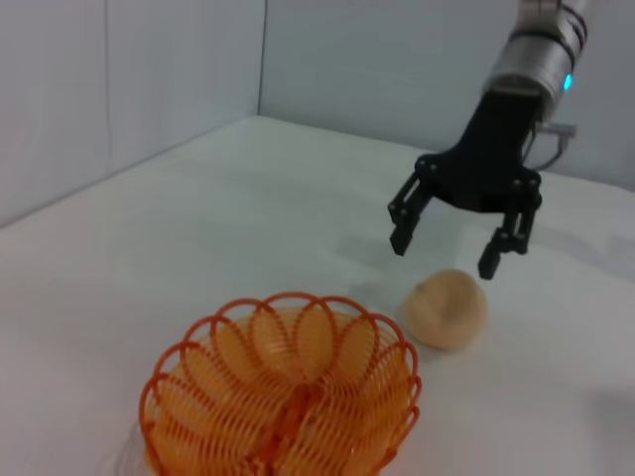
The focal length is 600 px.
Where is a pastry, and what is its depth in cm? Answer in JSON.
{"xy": [445, 308], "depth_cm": 44.8}
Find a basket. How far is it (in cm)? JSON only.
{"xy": [282, 392], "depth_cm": 38.3}
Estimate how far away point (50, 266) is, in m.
0.490
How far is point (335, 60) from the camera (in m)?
0.917
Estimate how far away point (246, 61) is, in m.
0.898
